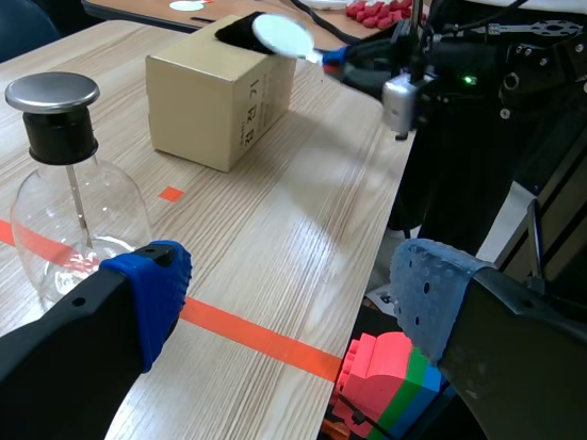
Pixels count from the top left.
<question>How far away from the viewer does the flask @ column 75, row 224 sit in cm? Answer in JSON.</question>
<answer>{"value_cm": 26.5}</answer>
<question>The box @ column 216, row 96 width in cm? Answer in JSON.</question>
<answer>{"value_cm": 14.8}</answer>
